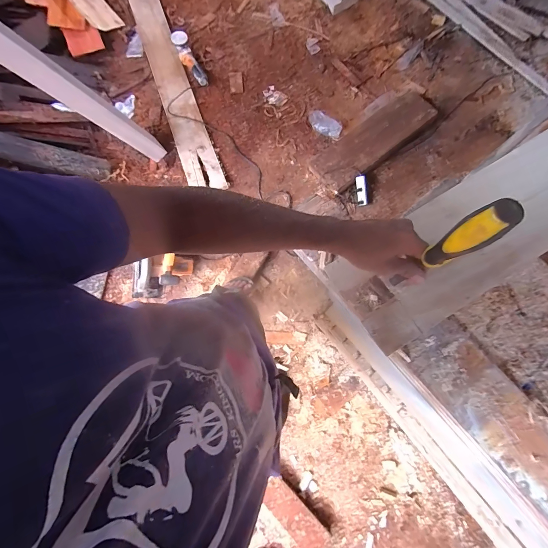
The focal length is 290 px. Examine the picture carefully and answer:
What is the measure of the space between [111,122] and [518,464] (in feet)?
5.005

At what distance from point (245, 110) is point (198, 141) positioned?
1.071 ft

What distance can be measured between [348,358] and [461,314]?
30.36 inches

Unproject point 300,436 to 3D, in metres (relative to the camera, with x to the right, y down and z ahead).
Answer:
(0.109, 0.673, 1.185)

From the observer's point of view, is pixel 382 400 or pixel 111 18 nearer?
pixel 382 400

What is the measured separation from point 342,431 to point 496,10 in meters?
2.526

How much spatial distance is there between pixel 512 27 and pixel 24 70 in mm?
2464

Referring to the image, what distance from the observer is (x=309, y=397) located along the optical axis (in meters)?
1.214

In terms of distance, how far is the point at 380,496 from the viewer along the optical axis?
112.1 cm

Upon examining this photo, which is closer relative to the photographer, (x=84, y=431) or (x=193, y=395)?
(x=84, y=431)

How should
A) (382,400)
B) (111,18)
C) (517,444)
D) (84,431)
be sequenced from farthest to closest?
(111,18), (382,400), (517,444), (84,431)

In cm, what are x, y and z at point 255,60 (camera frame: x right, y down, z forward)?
(-10.4, -120.6, 161.7)

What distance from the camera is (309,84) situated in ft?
5.376

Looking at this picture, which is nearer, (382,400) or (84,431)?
(84,431)

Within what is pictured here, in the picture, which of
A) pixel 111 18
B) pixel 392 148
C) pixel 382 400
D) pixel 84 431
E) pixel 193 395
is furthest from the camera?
pixel 111 18

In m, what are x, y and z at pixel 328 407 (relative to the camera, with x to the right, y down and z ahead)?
(0.228, 0.562, 1.202)

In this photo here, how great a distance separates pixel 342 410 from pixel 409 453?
0.302 metres

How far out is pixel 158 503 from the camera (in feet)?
0.610

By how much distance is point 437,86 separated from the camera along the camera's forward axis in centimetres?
163.7

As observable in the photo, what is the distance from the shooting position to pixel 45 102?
4.552ft

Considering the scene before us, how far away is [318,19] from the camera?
1.704m

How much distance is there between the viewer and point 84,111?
104.9 cm

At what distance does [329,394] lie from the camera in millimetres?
1212
